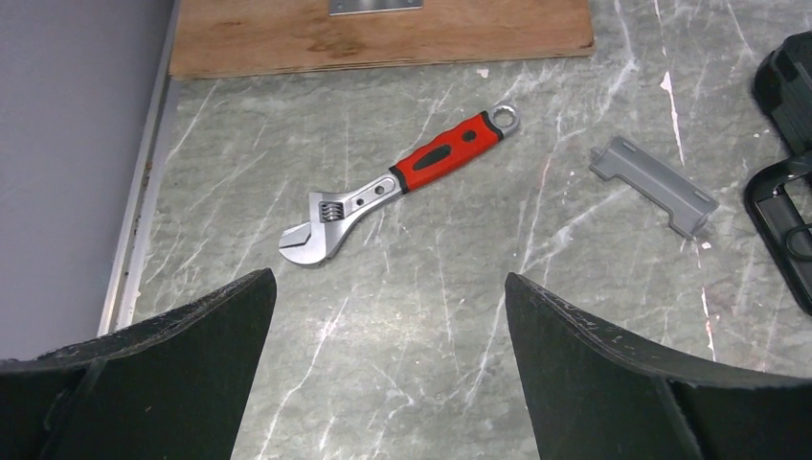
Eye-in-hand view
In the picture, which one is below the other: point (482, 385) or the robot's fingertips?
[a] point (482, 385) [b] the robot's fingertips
[a]
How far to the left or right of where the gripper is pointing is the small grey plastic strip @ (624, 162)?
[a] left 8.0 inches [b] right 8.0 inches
[b]
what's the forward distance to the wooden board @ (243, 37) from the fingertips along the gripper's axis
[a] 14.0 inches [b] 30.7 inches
[a]
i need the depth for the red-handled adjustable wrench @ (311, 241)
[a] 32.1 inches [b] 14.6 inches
[b]
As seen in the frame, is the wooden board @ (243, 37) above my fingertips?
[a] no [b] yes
[b]
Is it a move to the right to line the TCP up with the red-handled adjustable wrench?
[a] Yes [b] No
[b]
